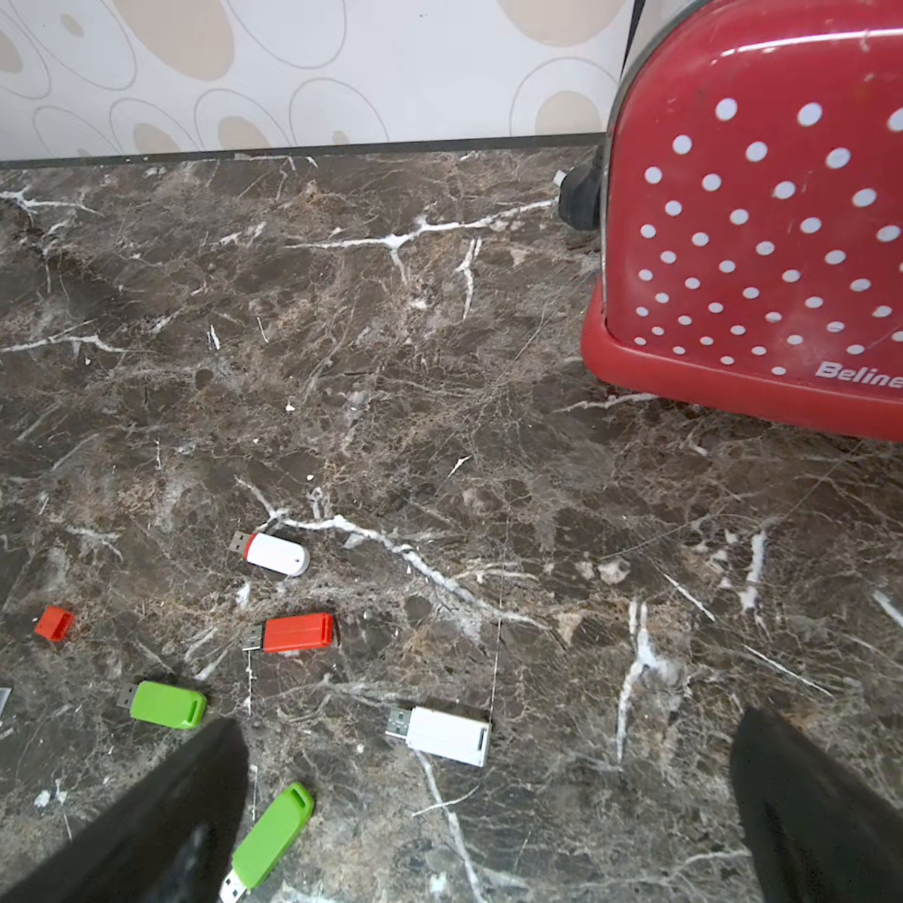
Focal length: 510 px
- Question for the scene: gripper goes 5.5 centimetres ahead in its facing direction — is the small white usb drive @ [443, 734] still beyond it?
[A] No [B] Yes
- B
- Which way, and how far, should the hand shift sideways to be centered on the small white usb drive @ [443, 734]?
[A] left by 2.7 centimetres [B] right by 2.7 centimetres
- A
